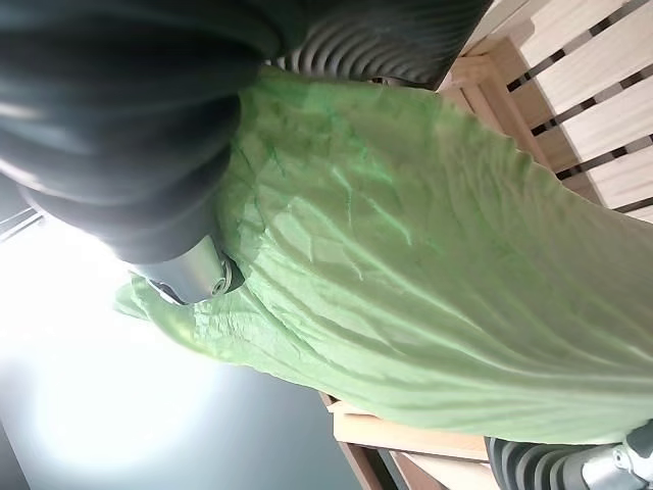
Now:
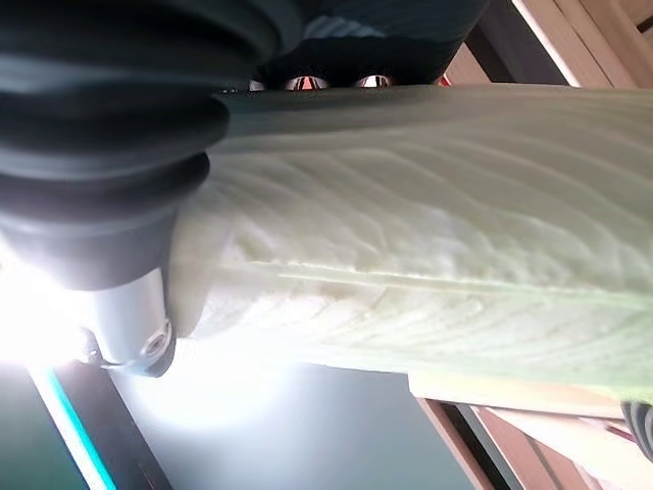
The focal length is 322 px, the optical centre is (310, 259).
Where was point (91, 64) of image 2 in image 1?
on the gripper
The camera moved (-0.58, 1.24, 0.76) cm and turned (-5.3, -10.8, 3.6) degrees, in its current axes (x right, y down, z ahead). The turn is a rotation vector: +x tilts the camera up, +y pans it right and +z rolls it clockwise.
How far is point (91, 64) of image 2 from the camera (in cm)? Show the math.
Match in image 1: it moves with the camera, so can't triangulate
Depth ~ 4.4 cm
